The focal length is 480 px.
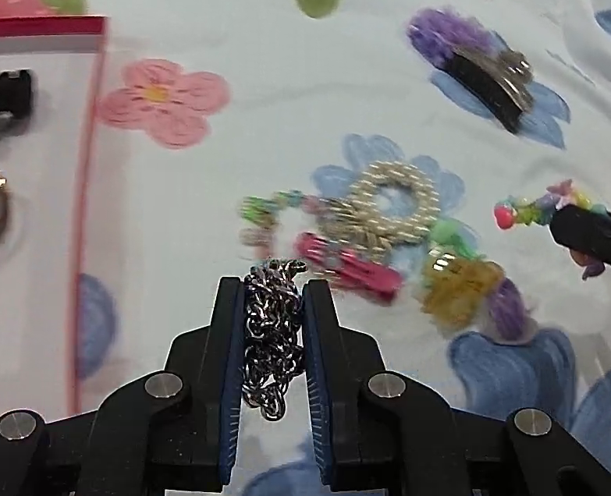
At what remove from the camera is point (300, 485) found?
0.537 feet

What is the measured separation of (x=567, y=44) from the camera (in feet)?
1.865

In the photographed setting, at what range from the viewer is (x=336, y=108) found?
322 mm

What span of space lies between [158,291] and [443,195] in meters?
0.193

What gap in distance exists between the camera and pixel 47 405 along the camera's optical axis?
177mm

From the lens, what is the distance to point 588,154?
0.402 m

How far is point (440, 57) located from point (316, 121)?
0.169 meters

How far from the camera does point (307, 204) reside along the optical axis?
27.4 cm

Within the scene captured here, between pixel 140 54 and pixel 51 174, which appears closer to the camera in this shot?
pixel 51 174

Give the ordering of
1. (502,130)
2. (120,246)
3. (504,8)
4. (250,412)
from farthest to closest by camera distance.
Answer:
1. (504,8)
2. (502,130)
3. (120,246)
4. (250,412)

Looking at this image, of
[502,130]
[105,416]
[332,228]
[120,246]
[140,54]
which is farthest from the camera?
[502,130]

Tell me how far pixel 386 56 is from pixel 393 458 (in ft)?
1.188

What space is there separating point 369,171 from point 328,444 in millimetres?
234

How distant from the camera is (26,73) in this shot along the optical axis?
241 mm

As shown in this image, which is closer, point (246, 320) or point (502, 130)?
point (246, 320)

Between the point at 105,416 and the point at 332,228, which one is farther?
the point at 332,228

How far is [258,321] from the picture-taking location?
0.414 ft

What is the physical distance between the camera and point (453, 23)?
1.310ft

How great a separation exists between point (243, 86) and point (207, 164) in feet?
0.241

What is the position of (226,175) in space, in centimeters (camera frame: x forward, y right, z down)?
(26.9, -4.5, -4.1)

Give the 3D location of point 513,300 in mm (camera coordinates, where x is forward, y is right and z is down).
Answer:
(257, 118, 33)

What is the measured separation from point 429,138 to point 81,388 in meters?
0.276

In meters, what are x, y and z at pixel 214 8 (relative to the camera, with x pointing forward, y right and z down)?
(0.335, -0.070, -0.184)
